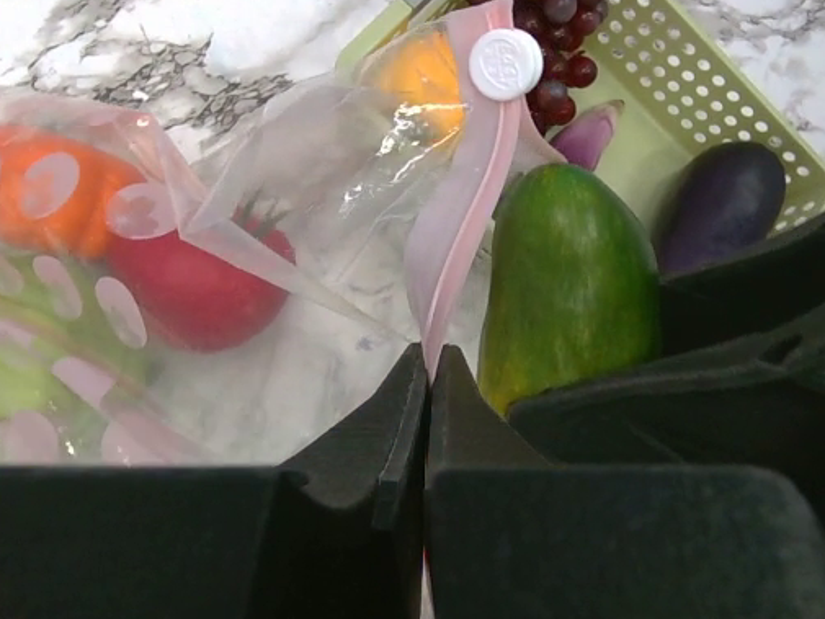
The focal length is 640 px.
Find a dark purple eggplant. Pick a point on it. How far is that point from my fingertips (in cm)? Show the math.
Where the fingertips would meet: pixel (435, 358), depth ~ 14.9 cm
Dark purple eggplant: pixel (726, 204), depth ~ 41.8 cm
Forward = object depth - fingertip depth = 41.8 - 14.9 = 26.9 cm
Right of the fingertips ~ 17.8 cm
Down from the fingertips ~ -6.6 cm
Straight-line distance = sqrt(forward**2 + right**2 + down**2) = sqrt(26.9**2 + 17.8**2 + (-6.6)**2) = 32.9 cm
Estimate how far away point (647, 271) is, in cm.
18.8
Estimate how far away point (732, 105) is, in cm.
43.7
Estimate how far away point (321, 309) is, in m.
0.389
